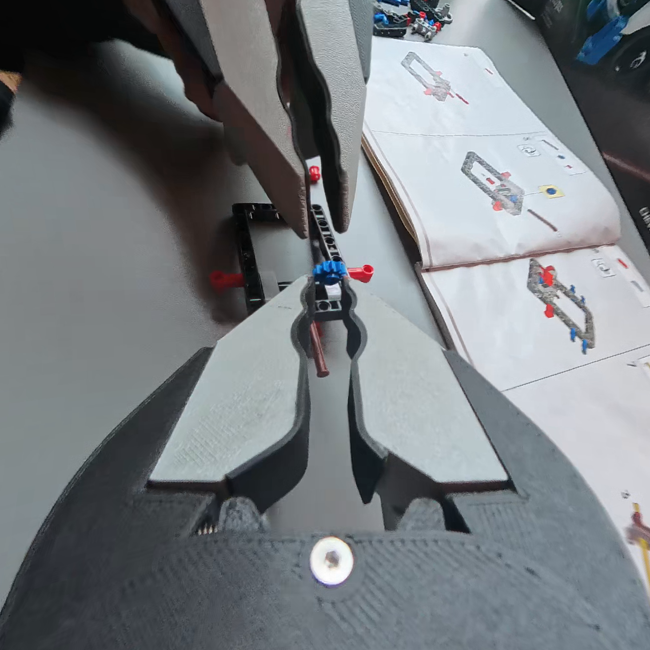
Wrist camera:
How far does the camera sit from the spot at [103, 388]? [cm] Answer: about 16.3 cm
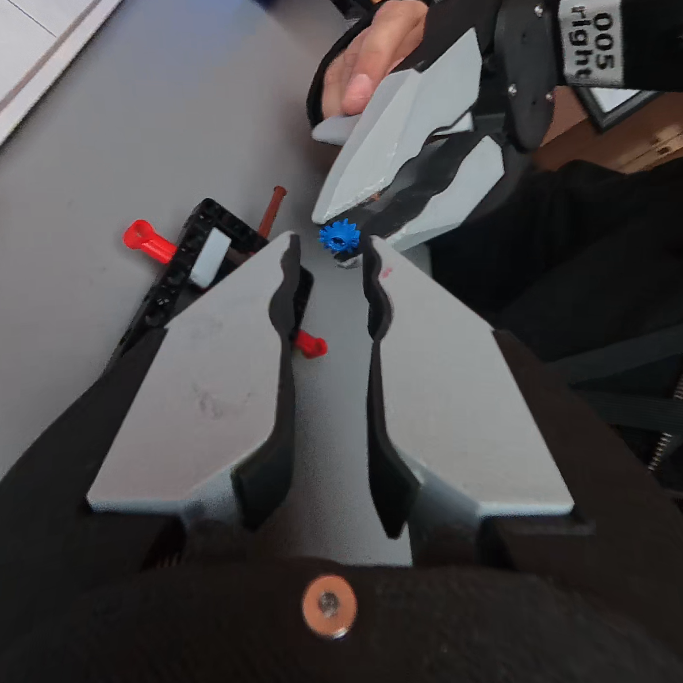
How far does the camera sit from the spot at [238, 444]? [cm] Answer: about 7.4 cm
